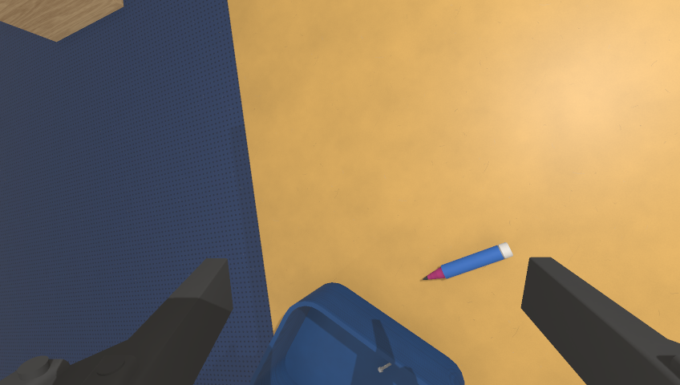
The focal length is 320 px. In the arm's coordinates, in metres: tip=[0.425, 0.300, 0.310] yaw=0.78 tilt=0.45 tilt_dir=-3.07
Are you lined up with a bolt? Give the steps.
Bolt: at (384, 366)
Where the gripper would land: (432, 224)
Error right in the image ≈ -0.049 m
Error up in the image ≈ -0.152 m
Image right, in the arm's axes = (cos(yaw), sin(yaw)) = (cos(0.78), sin(0.78)) = (0.711, 0.703)
Image up, in the arm's axes = (-sin(yaw), cos(yaw)) = (-0.703, 0.711)
Move = error right × image right + error up × image up = -0.049 × (0.711, 0.703) + (-0.152) × (-0.703, 0.711) = (0.072, -0.143) m
Goal = tip + move = (0.425, 0.300) + (0.072, -0.143) = (0.497, 0.157) m
Length of the move = √(0.072² + (-0.143)²) = 0.160 m
Lined up (within 0.02 m)? 0.160 ≥ 0.02, so no
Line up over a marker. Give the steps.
Marker: at (471, 261)
Where the gripper would land: (432, 224)
Error right in the image ≈ 0.037 m
Error up in the image ≈ -0.034 m
Image right, in the arm's axes = (cos(yaw), sin(yaw)) = (cos(0.78), sin(0.78)) = (0.711, 0.703)
Image up, in the arm's axes = (-sin(yaw), cos(yaw)) = (-0.703, 0.711)
Move = error right × image right + error up × image up = 0.037 × (0.711, 0.703) + (-0.034) × (-0.703, 0.711) = (0.050, 0.002) m
Goal = tip + move = (0.425, 0.300) + (0.050, 0.002) = (0.475, 0.302) m
Length of the move = √(0.050² + 0.002²) = 0.050 m
Lined up before the move (within 0.02 m)? 0.050 ≥ 0.02, so no
